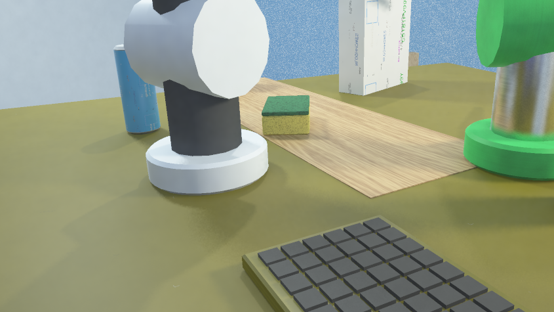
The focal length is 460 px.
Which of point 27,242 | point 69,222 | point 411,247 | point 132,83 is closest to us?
point 411,247

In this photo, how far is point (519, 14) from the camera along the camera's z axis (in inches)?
17.37

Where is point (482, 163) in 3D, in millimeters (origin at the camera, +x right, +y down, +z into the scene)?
(227, 9, 508)

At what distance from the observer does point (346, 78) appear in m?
0.905

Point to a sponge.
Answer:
(286, 115)

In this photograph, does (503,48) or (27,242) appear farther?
(503,48)

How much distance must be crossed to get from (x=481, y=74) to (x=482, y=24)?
1.865 ft

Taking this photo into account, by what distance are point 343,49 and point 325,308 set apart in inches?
26.99

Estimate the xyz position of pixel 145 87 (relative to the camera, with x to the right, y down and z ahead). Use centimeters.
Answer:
(-19.7, -10.4, 68.9)

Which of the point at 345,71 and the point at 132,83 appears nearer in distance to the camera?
the point at 132,83

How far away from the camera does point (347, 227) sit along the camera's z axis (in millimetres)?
374

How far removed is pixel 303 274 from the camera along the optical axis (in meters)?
0.321

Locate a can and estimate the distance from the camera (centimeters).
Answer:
(136, 97), 68.7 centimeters

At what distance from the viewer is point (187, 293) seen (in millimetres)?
328

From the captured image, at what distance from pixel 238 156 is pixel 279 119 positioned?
18.0cm

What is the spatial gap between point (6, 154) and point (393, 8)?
2.345ft

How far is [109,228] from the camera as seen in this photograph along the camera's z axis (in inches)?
16.76

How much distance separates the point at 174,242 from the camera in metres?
0.398

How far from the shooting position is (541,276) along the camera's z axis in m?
0.329
